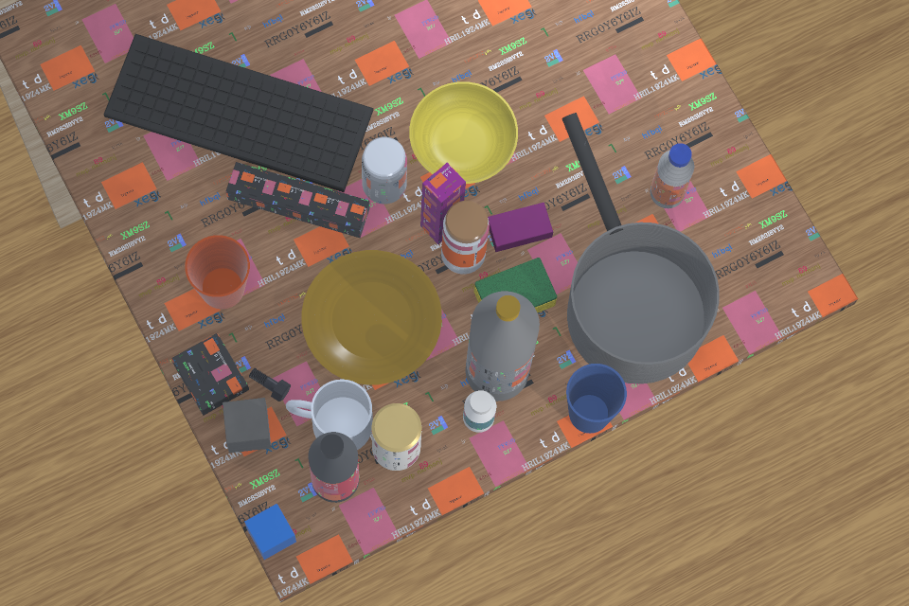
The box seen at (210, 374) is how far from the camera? Roughly 3.22 m
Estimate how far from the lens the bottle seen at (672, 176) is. Roughly 3.22 m
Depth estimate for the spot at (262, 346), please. Roughly 3.26 m
